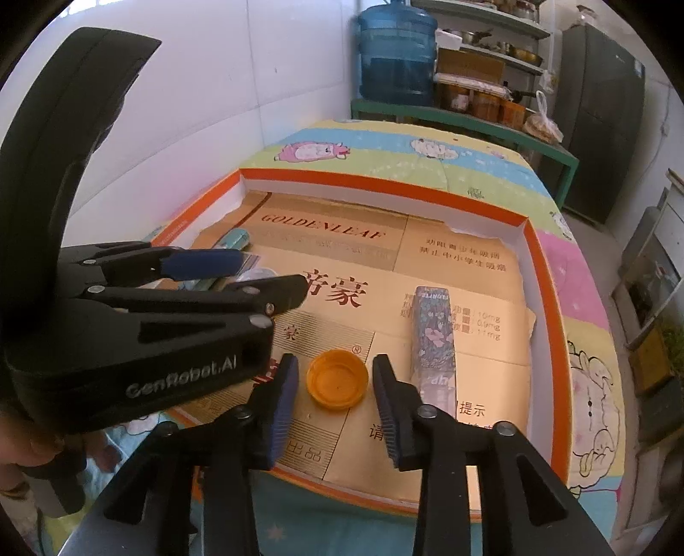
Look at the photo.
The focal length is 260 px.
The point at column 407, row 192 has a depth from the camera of 9 inches.
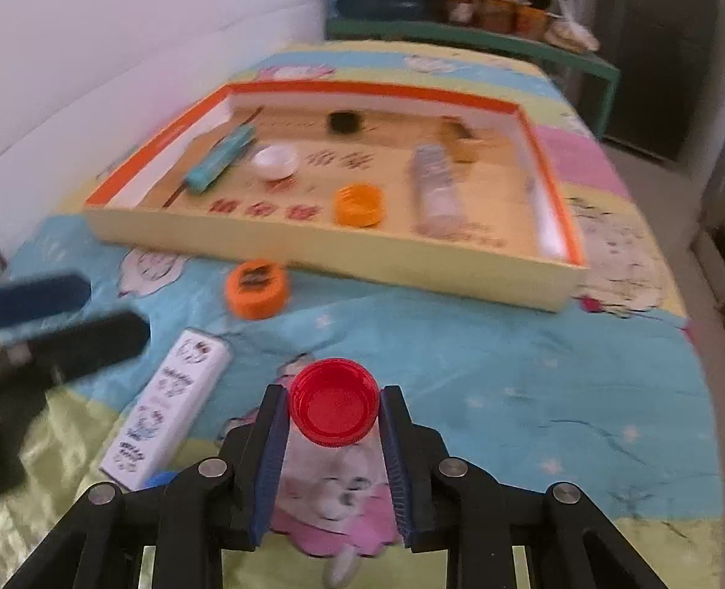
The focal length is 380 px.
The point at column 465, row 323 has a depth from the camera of 7 inches.
